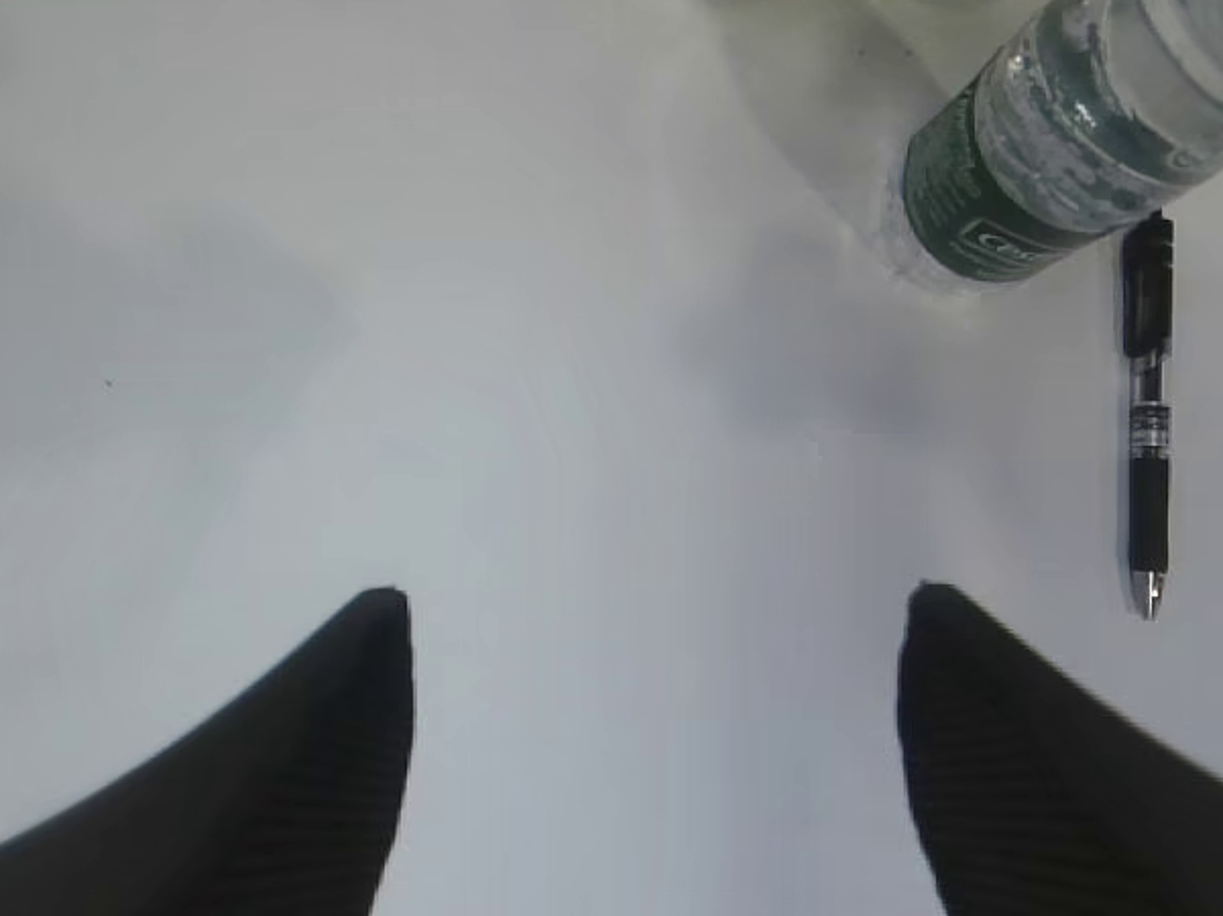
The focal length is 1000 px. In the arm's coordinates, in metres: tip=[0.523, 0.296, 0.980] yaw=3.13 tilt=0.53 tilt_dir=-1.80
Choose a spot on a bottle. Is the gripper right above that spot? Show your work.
Bottle: pixel (1148, 76)
Where the gripper would land: (569, 585)
Offset right in the image: about 0.120 m
Offset up in the image: about 0.117 m
Image right, in the arm's axes = (cos(yaw), sin(yaw)) = (cos(3.13), sin(3.13)) = (-1.000, 0.012)
Image up, in the arm's axes = (-sin(yaw), cos(yaw)) = (-0.012, -1.000)
Move = offset right * image right + offset up * image up = 0.120 * (-1.000, 0.012) + 0.117 * (-0.012, -1.000) = (-0.121, -0.116) m
New position = tip + move = (0.523, 0.296) + (-0.121, -0.116) = (0.402, 0.180) m
Length of the move = sqrt((-0.121)^2 + (-0.116)^2) = 0.168 m
Lined up (within 0.02 m)? 0.168 >= 0.02, so no
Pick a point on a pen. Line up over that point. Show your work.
Pen: pixel (1148, 245)
Where the gripper would land: (569, 585)
Offset right in the image: about 0.201 m
Offset up in the image: about 0.119 m
Image right, in the arm's axes = (cos(yaw), sin(yaw)) = (cos(3.13), sin(3.13)) = (-1.000, 0.012)
Image up, in the arm's axes = (-sin(yaw), cos(yaw)) = (-0.012, -1.000)
Move = offset right * image right + offset up * image up = 0.201 * (-1.000, 0.012) + 0.119 * (-0.012, -1.000) = (-0.202, -0.117) m
New position = tip + move = (0.523, 0.296) + (-0.202, -0.117) = (0.321, 0.179) m
Length of the move = sqrt((-0.202)^2 + (-0.117)^2) = 0.233 m
Lined up before moving (within 0.02 m)? 0.233 >= 0.02, so no
